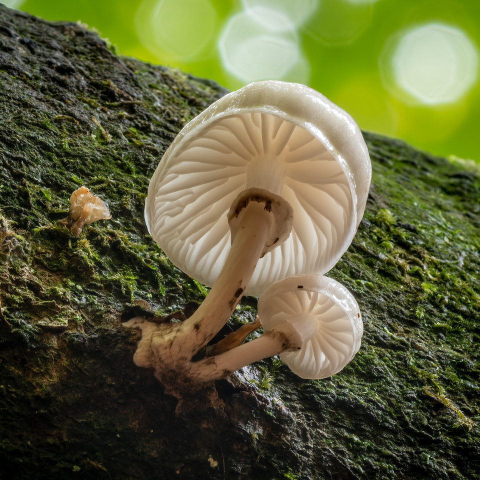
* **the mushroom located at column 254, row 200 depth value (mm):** 106
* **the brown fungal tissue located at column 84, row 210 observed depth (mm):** 121
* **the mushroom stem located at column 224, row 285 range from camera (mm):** 106
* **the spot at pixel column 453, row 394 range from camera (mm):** 133
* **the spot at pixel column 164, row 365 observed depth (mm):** 103
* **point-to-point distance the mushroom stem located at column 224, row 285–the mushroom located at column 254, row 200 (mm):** 18
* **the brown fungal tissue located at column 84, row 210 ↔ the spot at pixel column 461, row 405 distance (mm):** 102
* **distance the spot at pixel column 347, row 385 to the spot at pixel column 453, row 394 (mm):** 29
